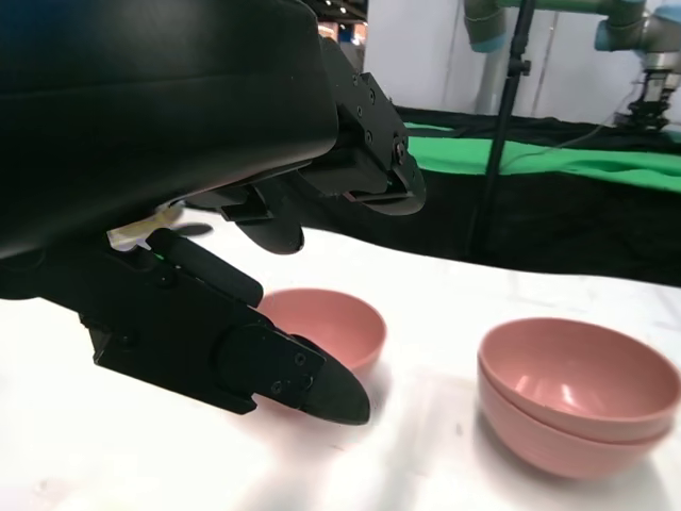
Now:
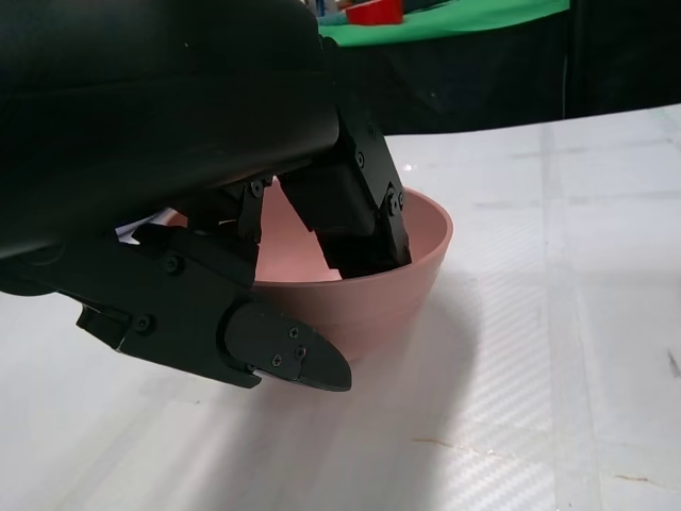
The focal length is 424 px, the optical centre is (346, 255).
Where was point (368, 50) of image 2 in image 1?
hidden
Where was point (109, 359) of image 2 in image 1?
hidden
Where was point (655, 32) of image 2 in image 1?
[534, 209]
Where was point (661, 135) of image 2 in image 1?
[508, 293]
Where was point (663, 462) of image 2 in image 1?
[435, 475]
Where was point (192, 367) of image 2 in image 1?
on the gripper
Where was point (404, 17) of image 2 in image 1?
hidden
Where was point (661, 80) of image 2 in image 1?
[532, 242]
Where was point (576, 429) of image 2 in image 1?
[403, 456]
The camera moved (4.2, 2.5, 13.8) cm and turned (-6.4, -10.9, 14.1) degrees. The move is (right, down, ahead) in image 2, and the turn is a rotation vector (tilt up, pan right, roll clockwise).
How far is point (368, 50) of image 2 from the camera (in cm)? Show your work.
Same point in image 1: hidden, so can't triangulate
Estimated depth ≈ 65.7 cm
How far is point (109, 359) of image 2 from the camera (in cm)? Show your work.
Same point in image 1: hidden, so can't triangulate
Estimated depth ≈ 24.2 cm
